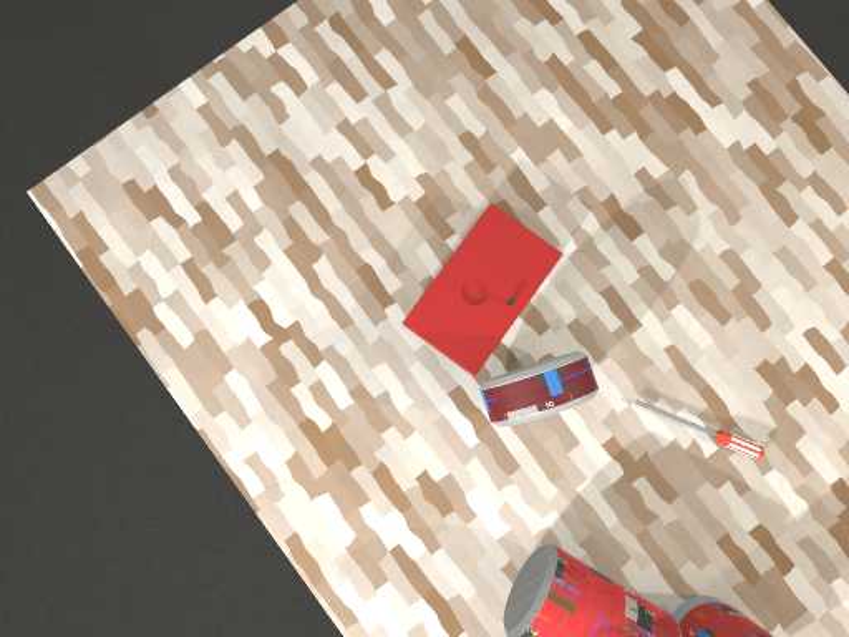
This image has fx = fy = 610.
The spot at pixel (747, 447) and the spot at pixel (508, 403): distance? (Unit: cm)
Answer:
21 cm
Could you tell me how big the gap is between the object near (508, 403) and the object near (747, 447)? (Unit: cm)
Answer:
5 cm
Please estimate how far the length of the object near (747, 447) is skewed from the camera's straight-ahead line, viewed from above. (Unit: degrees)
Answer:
68°
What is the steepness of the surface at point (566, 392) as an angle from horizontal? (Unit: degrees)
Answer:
15°
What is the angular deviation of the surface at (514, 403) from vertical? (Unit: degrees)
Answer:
53°
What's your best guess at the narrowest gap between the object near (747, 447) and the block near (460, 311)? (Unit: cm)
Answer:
12 cm
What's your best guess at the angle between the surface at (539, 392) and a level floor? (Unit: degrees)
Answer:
10°
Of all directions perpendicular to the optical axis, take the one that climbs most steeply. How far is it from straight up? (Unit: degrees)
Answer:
84°
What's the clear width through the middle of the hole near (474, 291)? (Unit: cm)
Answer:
2 cm
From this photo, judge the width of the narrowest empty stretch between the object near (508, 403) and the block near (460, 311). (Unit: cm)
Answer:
1 cm
